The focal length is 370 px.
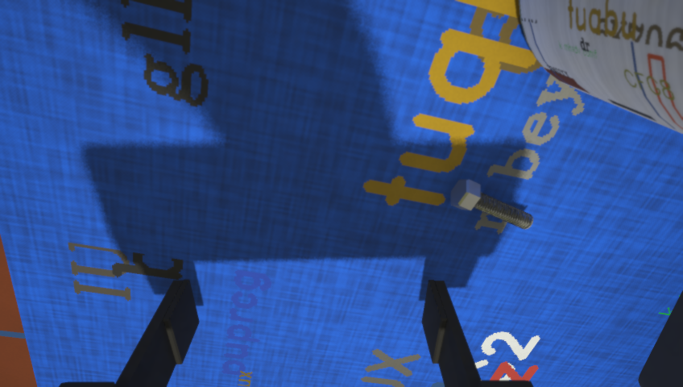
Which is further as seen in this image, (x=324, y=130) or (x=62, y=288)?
(x=62, y=288)

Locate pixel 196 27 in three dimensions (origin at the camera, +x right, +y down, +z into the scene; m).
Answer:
(-0.040, -0.046, 0.102)

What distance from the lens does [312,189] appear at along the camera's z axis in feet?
0.421

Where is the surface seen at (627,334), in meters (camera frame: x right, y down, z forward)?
(0.132, 0.065, 0.172)

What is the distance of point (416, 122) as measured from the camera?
0.387ft

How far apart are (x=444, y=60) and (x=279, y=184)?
0.065 metres

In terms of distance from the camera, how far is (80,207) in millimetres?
128

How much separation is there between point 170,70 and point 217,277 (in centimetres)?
7.8

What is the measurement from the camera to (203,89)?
0.111 meters

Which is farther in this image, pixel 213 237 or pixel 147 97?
pixel 213 237

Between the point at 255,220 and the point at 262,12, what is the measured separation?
6.8cm

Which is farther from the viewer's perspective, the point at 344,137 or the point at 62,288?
the point at 62,288

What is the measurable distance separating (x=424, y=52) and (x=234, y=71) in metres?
0.055

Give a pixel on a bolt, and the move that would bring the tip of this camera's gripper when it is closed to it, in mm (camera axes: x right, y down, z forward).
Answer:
(473, 198), offset (55, -40, -22)

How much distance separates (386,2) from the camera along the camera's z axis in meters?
0.101

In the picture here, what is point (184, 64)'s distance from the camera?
10.7 centimetres

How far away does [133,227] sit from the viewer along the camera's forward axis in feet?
0.437

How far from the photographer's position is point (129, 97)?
111 mm
